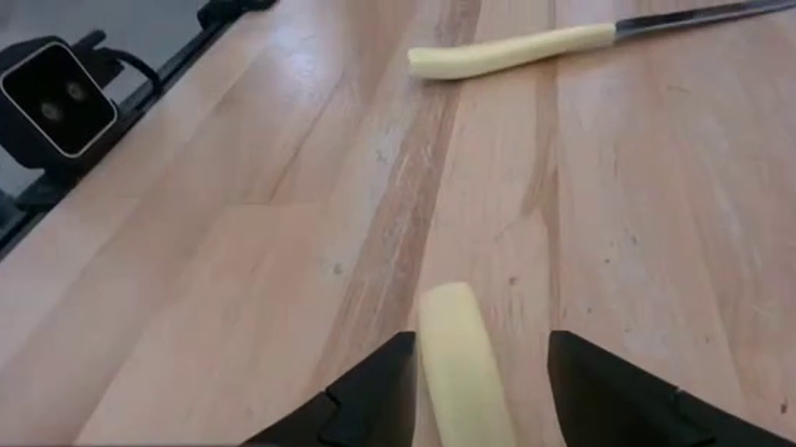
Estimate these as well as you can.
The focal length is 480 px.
Distance from the claw tips to the cream-handled knife near (x=465, y=61) is estimated at 18 centimetres.
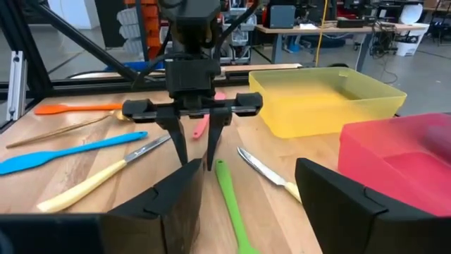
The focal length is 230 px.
Distance from the claw tips to the green utensil near (x=223, y=172) is estimated at 21 centimetres.
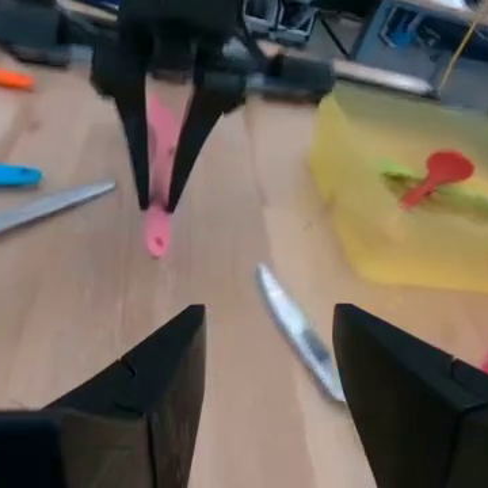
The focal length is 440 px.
Distance from the claw tips to the red utensil near (x=450, y=167) is estimated at 37 centimetres.
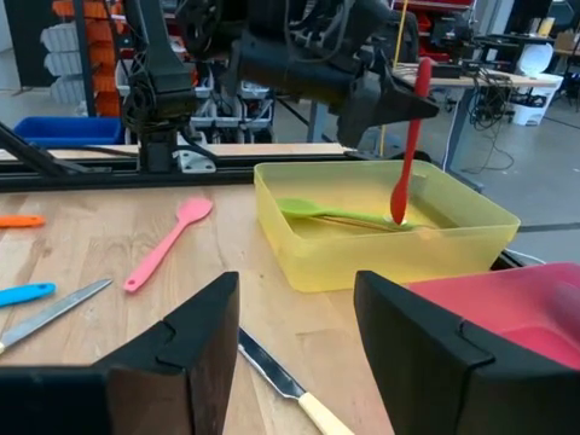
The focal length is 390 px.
Distance from the claw tips to the pink spatula near (x=196, y=209) is estimated at 41 centimetres.
